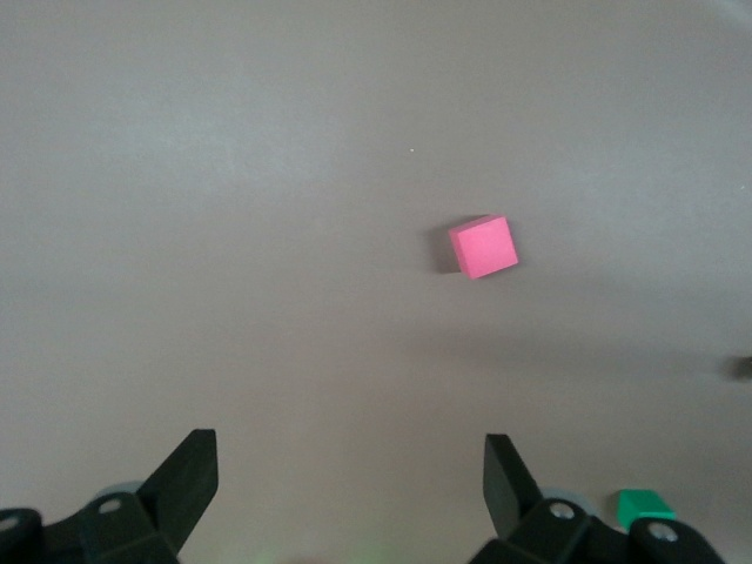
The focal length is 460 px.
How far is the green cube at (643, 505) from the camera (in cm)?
64.0
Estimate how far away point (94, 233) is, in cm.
58.5
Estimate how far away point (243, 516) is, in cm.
66.4
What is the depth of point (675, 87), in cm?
56.4
